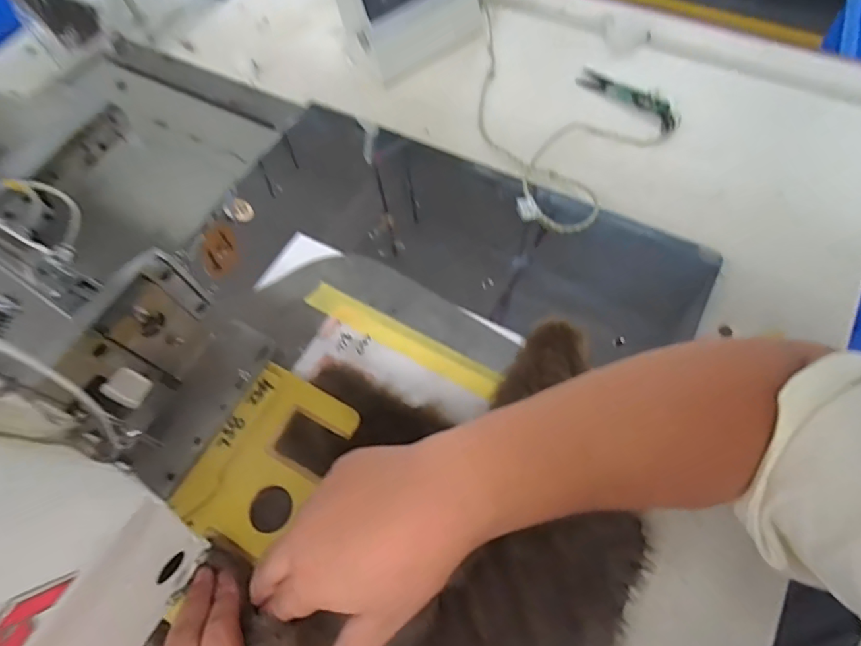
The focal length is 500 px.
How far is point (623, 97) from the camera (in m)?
0.545
